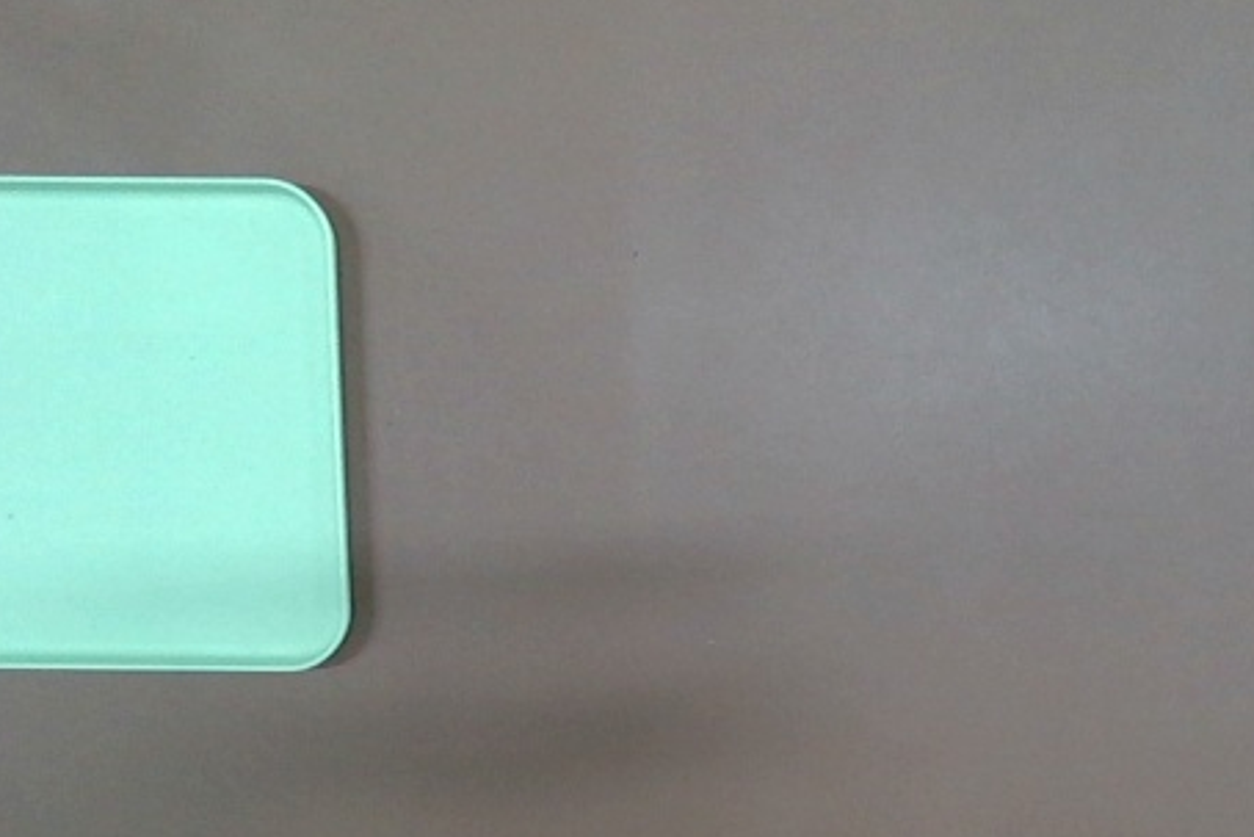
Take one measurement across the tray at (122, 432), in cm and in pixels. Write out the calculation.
Physical size ≈ 26.6 cm
Edge pixels: (124, 180), (124, 667)
Size in the image = 667 - 180 = 487 px
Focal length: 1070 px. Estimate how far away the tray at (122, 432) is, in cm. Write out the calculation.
Distance from the camera = focal length · physical size / size in the image = 1070 · 26.6 / 487 = 58.4 cm
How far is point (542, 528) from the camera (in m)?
0.592
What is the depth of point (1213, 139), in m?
0.563
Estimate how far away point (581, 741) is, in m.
0.607
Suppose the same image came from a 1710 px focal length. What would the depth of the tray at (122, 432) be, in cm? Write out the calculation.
Distance from the camera = focal length · physical size / size in the image = 1710 · 26.6 / 487 = 93.4 cm
